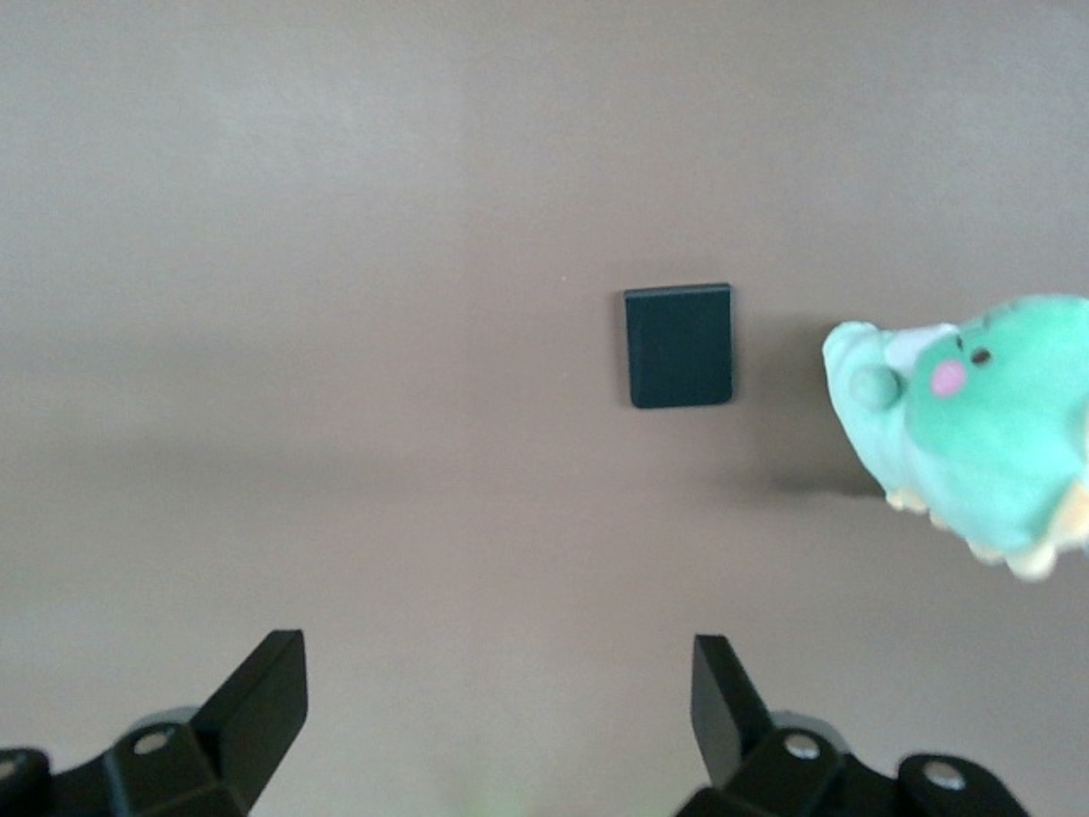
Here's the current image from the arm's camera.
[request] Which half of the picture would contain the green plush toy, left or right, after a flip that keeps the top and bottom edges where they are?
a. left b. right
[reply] a
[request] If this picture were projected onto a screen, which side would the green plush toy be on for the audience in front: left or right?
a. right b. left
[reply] a
